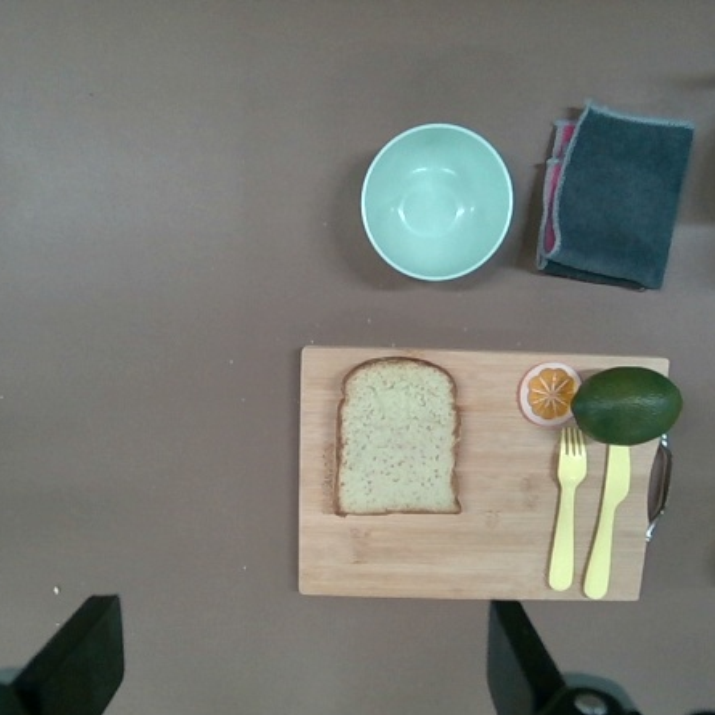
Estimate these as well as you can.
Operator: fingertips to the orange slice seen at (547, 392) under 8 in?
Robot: No.
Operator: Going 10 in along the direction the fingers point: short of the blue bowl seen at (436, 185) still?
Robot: Yes.
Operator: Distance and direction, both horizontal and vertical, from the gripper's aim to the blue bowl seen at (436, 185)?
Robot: Right: 3.3 in, then up: 7.4 in.
